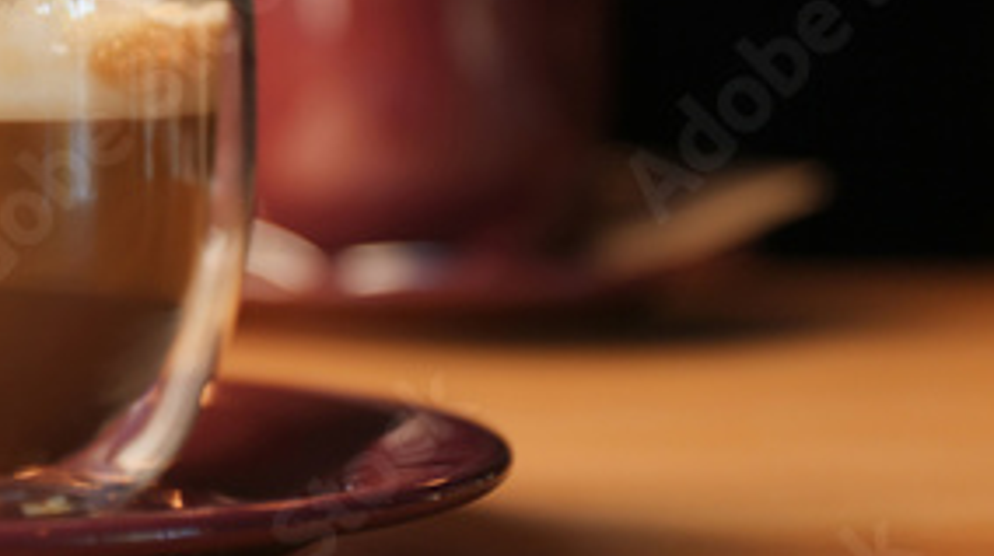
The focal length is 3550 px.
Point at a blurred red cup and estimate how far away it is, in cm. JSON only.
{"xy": [428, 89], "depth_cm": 74.9}
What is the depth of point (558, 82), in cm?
75.4
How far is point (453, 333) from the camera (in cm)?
71.5
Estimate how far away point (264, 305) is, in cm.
70.7
